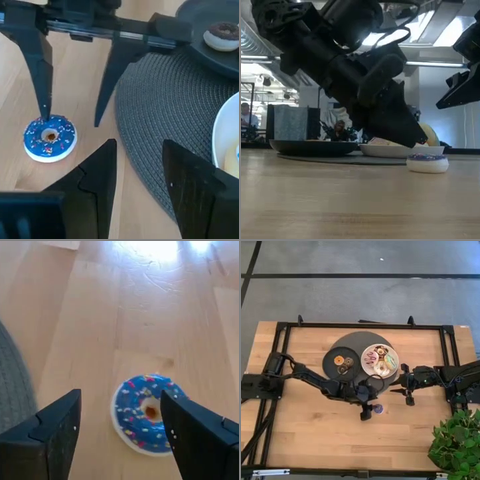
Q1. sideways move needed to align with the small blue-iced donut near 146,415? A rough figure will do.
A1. I'd say 2 cm right.

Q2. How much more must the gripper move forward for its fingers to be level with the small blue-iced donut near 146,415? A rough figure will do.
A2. 1 cm ahead.

